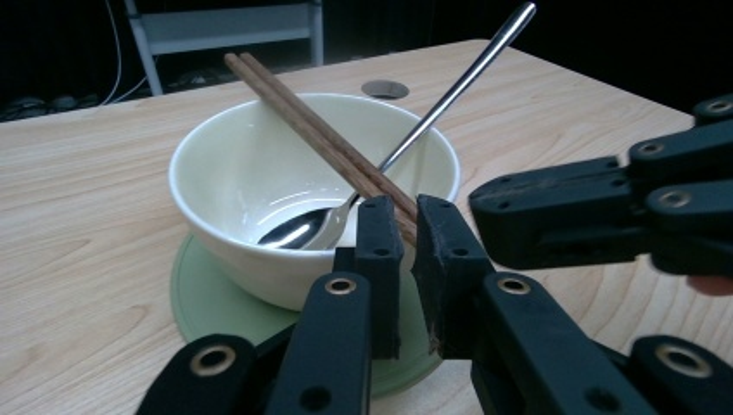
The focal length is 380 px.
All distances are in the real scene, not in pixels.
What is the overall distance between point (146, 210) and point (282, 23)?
5.770 feet

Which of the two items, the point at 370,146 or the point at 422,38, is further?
the point at 422,38

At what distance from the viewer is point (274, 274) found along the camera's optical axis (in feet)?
0.422

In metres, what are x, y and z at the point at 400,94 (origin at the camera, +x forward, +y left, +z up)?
(0.385, -0.034, 0.117)

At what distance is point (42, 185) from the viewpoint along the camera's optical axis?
9.51 inches

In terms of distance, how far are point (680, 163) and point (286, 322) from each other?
155mm

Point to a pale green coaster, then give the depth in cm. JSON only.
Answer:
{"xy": [203, 300], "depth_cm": 18.1}

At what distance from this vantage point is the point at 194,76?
1825 mm

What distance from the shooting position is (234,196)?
196mm

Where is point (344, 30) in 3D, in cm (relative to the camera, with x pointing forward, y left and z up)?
(193.6, 11.3, 91.9)

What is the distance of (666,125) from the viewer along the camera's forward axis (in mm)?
368

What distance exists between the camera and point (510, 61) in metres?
0.482

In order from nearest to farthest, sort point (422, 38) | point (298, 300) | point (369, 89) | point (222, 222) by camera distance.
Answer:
point (298, 300) < point (222, 222) < point (369, 89) < point (422, 38)

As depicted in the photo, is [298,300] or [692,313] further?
[692,313]

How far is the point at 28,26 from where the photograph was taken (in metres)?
1.439

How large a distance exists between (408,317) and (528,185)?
96mm

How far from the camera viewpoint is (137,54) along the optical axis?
62.42 inches

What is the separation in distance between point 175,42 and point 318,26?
63.7 centimetres
